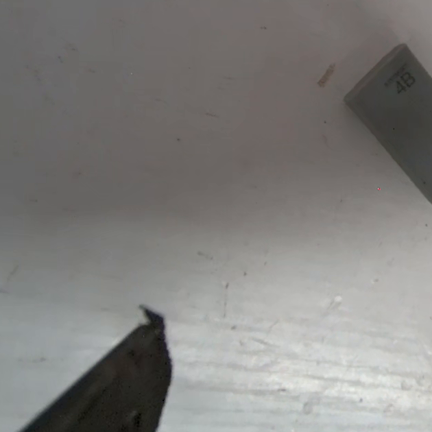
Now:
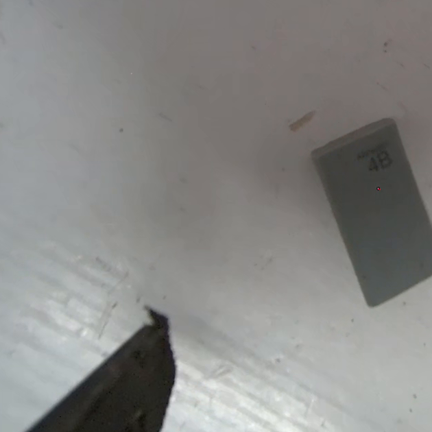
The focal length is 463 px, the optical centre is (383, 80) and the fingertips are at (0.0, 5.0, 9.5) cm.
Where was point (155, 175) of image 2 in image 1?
[220, 168]
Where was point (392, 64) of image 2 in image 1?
out of view
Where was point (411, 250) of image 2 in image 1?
out of view
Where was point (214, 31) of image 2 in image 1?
[225, 27]
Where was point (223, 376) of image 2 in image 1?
[337, 310]
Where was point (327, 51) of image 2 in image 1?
[327, 7]
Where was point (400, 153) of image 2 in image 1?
[420, 69]
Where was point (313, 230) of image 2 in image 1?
[367, 162]
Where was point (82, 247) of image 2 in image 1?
[182, 249]
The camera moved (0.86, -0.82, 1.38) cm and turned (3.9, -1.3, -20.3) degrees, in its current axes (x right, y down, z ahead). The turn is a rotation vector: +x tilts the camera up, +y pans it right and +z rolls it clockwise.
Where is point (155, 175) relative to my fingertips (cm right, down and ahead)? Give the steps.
Same point in image 1: (220, 168)
Lens distortion: small
Corrected for the turn = (220, 168) rotated by (-3.9, 1.3, 20.3) degrees = (204, 139)
Disparity in x = 204 - 155 = 49 px
Pixels from centre = 204 - 383 = -179 px
Depth = (focal length * move right - pixels from centre * move ahead) / disparity = (463 * 0.86 - (-179) * 1.38) / 49 = (398.18 - (-247.02)) / 49 = 645.2 / 49 = 13.2 cm
Right of the camera = (x - centre x) * depth / focal length = (155 - 383) * 13.2 / 463 = -6.5 cm
Down from the camera = (y - centre y) * depth / focal length = (175 - 80) * 13.2 / 463 = 2.7 cm
From the fingertips = (right, down, depth) - fingertips = (-6.5, 2.7, 13.2) - (0.0, 5.0, 9.5) = (-6.5, -2.3, 3.7) cm
Between the fingers? no
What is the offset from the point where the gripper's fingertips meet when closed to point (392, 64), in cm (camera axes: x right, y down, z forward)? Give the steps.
Same point in image 1: out of view, so can't triangulate
Depth by eye ~ 13.9 cm
Right of the camera = (x - centre x) * depth / focal length = (392 - 383) * 13.9 / 463 = 0.3 cm
Down from the camera = (y - centre y) * depth / focal length = (64 - 80) * 13.9 / 463 = -0.5 cm
From the fingertips = (right, down, depth) - fingertips = (0.3, -0.5, 13.9) - (0.0, 5.0, 9.5) = (0.3, -5.5, 4.4) cm
Between the fingers? no
